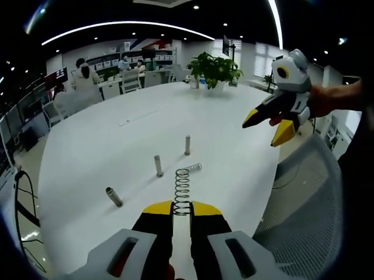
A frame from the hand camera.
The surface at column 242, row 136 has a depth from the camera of 424 mm.
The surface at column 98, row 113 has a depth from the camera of 627 mm.
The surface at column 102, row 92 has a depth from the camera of 2139 mm.
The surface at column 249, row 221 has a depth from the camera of 187 mm.
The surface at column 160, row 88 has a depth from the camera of 1072 mm.
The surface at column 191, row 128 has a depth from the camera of 459 mm.
